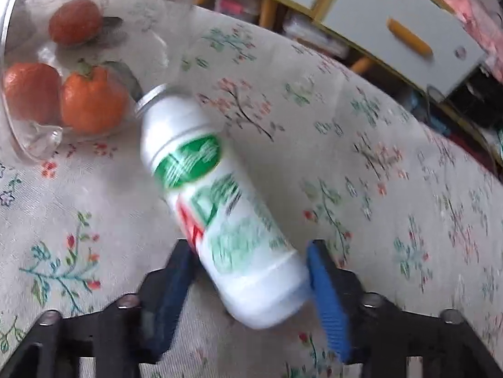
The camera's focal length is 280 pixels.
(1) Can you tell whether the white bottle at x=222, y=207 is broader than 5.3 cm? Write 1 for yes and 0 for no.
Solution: 0
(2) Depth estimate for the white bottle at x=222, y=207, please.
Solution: around 106 mm
